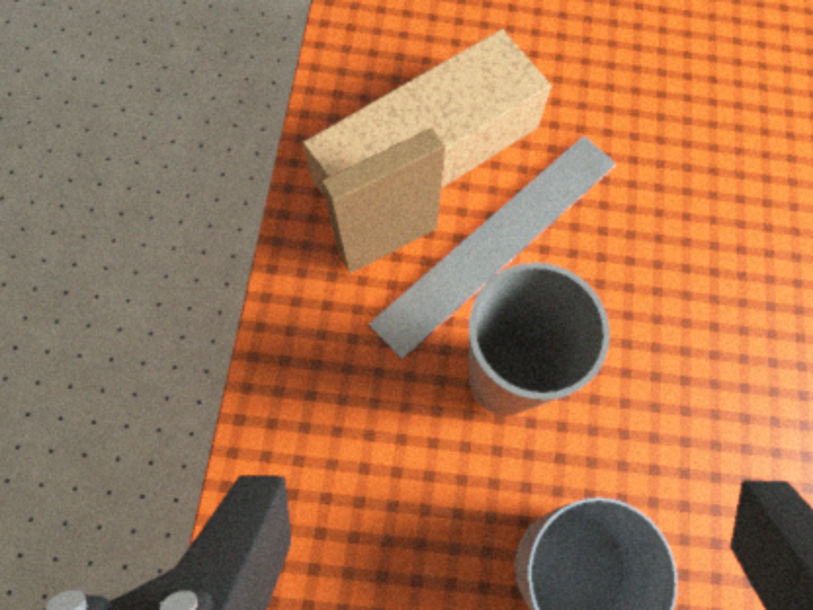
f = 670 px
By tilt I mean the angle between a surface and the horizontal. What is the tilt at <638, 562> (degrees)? 86°
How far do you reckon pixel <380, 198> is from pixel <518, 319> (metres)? 0.10 m
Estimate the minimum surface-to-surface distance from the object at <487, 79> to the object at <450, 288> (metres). 0.03 m
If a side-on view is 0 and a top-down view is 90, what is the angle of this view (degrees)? 72°
